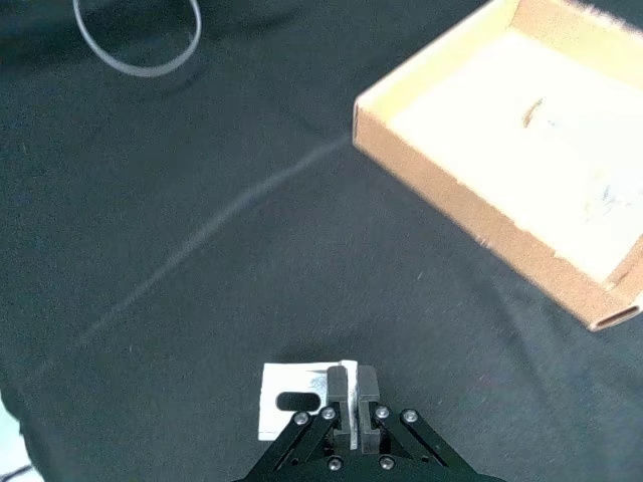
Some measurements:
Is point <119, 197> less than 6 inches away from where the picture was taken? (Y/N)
N
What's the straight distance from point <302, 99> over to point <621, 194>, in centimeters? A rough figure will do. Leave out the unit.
24
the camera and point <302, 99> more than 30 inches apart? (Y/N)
N
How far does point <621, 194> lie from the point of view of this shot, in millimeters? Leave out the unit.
273
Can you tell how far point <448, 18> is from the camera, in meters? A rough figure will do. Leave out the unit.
0.36
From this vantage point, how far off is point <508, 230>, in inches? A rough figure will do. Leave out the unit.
9
